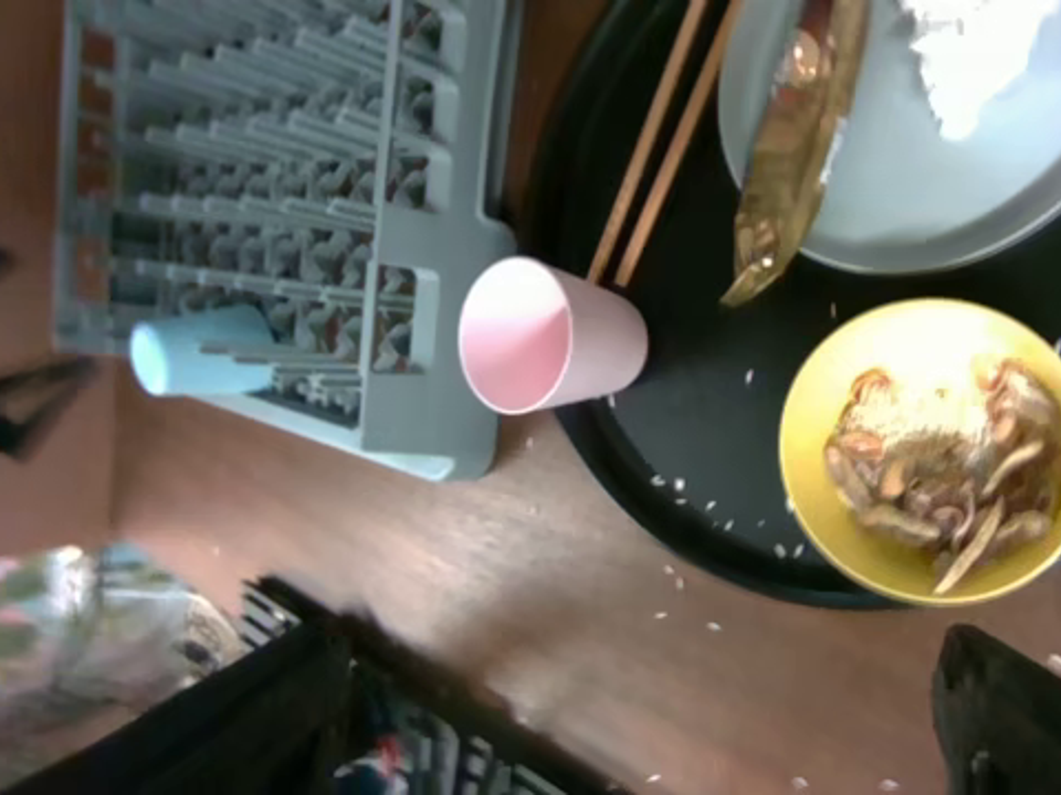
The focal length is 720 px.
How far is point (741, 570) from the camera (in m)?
0.367
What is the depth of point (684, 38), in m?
0.378
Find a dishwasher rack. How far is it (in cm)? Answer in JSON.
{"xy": [281, 124], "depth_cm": 51.1}
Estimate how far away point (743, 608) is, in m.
0.381
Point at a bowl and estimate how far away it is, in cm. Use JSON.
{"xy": [920, 338], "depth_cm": 31.0}
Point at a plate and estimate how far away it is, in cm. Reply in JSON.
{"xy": [936, 199], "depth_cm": 31.9}
